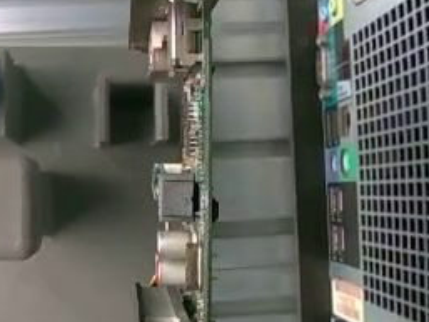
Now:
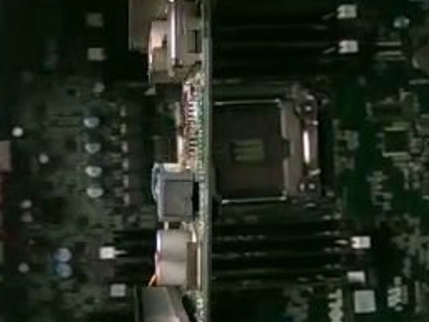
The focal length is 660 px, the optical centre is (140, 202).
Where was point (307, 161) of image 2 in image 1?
out of view
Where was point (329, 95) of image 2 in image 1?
out of view
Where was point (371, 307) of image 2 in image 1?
out of view
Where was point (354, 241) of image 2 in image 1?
out of view
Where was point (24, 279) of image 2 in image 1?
hidden
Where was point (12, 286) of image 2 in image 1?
hidden
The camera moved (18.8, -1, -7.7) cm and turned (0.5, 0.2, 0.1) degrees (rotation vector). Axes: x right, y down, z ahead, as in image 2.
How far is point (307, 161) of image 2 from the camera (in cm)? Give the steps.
Match in image 1: out of view, so can't triangulate
Depth ≈ 39.3 cm
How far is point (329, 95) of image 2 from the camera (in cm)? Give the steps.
Match in image 1: out of view, so can't triangulate
Depth ≈ 39.7 cm
